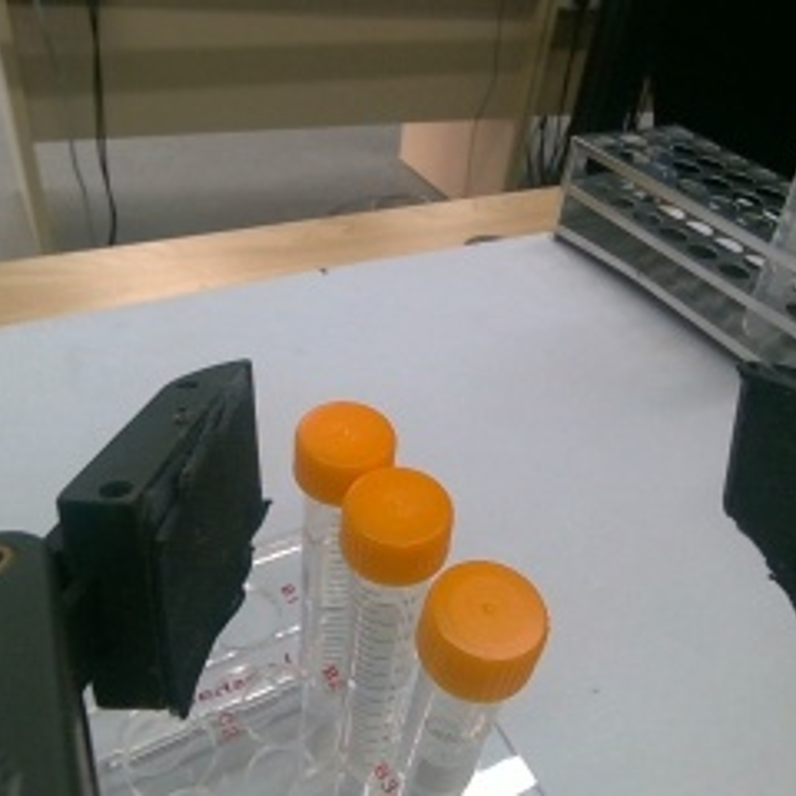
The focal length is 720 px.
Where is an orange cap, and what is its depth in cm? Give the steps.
Pixel: (482, 628)
Edge pixels: (453, 695), (508, 567)
Size in the image = √((508 - 453)² + (695 - 567)²) = 139 px
Actual size ≈ 2.3 cm
Distance from the camera = focal length · actual size / size in the image = 720 · 2.3 / 139 = 11.9 cm
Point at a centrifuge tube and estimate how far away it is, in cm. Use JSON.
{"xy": [399, 515], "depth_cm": 13.1}
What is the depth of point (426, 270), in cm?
45.2
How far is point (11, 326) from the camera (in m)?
0.354
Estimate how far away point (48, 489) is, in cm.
27.8
